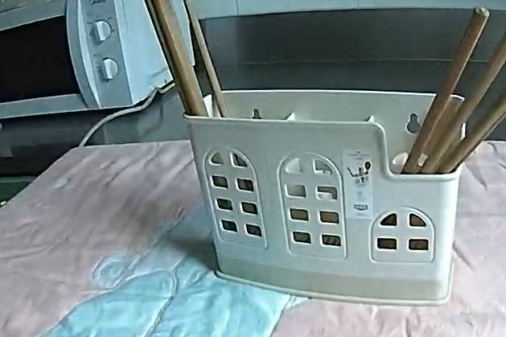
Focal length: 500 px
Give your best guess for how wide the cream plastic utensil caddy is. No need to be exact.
Approximately 19 cm.
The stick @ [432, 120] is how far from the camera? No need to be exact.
It's roughly 31 cm from the lens.
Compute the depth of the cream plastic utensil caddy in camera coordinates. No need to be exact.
34 cm, roughly.
